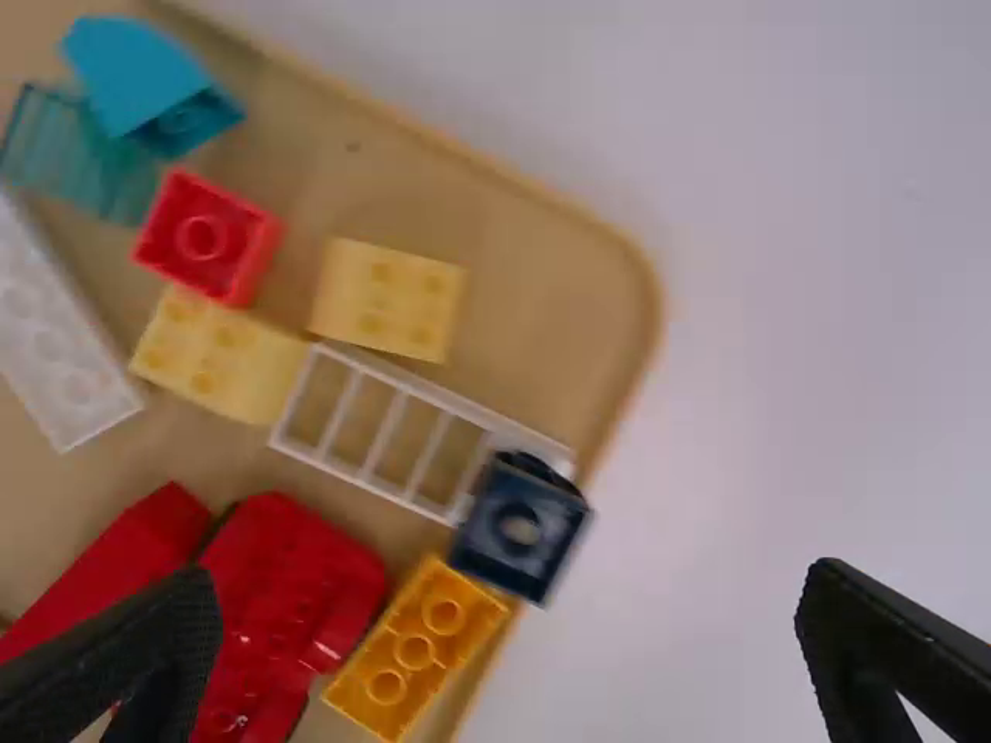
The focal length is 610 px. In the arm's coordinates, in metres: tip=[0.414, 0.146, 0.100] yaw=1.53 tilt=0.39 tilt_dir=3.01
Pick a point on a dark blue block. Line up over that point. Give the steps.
Dark blue block: at (521, 527)
Spot straight below the gripper: (500, 478)
Offset right in the image ≈ 0.006 m
Offset up in the image ≈ -0.015 m
Image right, in the arm's axes = (cos(yaw), sin(yaw)) = (cos(1.53), sin(1.53)) = (0.041, 0.999)
Image up, in the arm's axes = (-sin(yaw), cos(yaw)) = (-0.999, 0.041)
Move = offset right * image right + offset up * image up = 0.006 * (0.041, 0.999) + (-0.015) * (-0.999, 0.041) = (0.015, 0.005) m
New position = tip + move = (0.414, 0.146) + (0.015, 0.005) = (0.429, 0.151) m
Length of the move = sqrt(0.015^2 + 0.005^2) = 0.016 m
Lined up before the move (within 0.02 m)? 0.016 < 0.02, so yes
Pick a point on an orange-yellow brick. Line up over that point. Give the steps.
Orange-yellow brick: at (414, 647)
Spot straight below the gripper: (500, 478)
Offset right in the image ≈ -0.029 m
Offset up in the image ≈ -0.066 m
Image right, in the arm's axes = (cos(yaw), sin(yaw)) = (cos(1.53), sin(1.53)) = (0.041, 0.999)
Image up, in the arm's axes = (-sin(yaw), cos(yaw)) = (-0.999, 0.041)
Move = offset right * image right + offset up * image up = -0.029 * (0.041, 0.999) + (-0.066) * (-0.999, 0.041) = (0.065, -0.032) m
New position = tip + move = (0.414, 0.146) + (0.065, -0.032) = (0.479, 0.114) m
Length of the move = sqrt(0.065^2 + (-0.032)^2) = 0.072 m
Lined up before the move (within 0.02 m)? 0.072 >= 0.02, so no
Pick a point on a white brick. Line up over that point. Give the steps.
White brick: at (59, 325)
Spot straight below the gripper: (500, 478)
Offset right in the image ≈ -0.145 m
Offset up in the image ≈ 0.044 m
Image right, in the arm's axes = (cos(yaw), sin(yaw)) = (cos(1.53), sin(1.53)) = (0.041, 0.999)
Image up, in the arm's axes = (-sin(yaw), cos(yaw)) = (-0.999, 0.041)
Move = offset right * image right + offset up * image up = -0.145 * (0.041, 0.999) + 0.044 * (-0.999, 0.041) = (-0.050, -0.143) m
New position = tip + move = (0.414, 0.146) + (-0.050, -0.143) = (0.364, 0.003) m
Length of the move = sqrt((-0.050)^2 + (-0.143)^2) = 0.151 m
Lined up before the move (within 0.02 m)? 0.151 >= 0.02, so no
